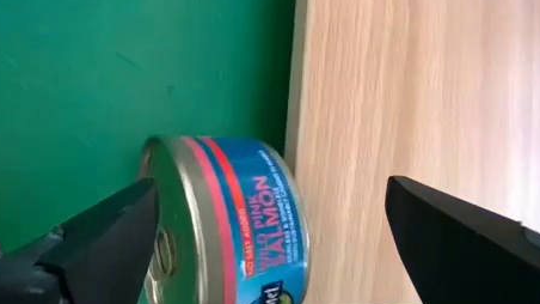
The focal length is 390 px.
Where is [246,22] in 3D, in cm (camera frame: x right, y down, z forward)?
(-1.3, -7.3, 21.5)

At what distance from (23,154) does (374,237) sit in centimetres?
16.6

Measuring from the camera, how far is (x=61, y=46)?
6.78 inches

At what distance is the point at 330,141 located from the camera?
0.594ft

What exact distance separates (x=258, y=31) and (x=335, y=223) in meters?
0.112

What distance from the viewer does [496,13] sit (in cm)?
23.3

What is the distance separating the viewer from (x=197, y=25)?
7.96 inches

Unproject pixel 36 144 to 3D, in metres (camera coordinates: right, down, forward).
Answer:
(-0.106, -0.003, 0.167)

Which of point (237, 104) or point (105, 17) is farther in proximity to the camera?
point (237, 104)

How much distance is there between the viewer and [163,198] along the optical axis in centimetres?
13.5

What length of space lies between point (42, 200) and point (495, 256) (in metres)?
0.172

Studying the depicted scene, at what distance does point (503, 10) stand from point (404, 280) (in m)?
0.165

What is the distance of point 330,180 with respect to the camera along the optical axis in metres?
0.181

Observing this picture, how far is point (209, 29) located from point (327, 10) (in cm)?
6.4

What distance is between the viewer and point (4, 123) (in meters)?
0.161

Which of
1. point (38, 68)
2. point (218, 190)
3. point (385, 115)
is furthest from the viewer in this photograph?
point (385, 115)

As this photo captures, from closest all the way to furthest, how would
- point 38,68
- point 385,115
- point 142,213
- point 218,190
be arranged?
point 142,213 < point 218,190 < point 38,68 < point 385,115

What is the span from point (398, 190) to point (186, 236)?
64mm

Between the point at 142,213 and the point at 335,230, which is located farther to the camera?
the point at 335,230

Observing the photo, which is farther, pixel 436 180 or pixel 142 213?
pixel 436 180

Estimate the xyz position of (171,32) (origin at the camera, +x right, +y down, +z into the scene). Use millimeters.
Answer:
(-52, -62, 196)

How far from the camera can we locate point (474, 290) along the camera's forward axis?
0.256 ft

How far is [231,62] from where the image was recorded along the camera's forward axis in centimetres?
21.1
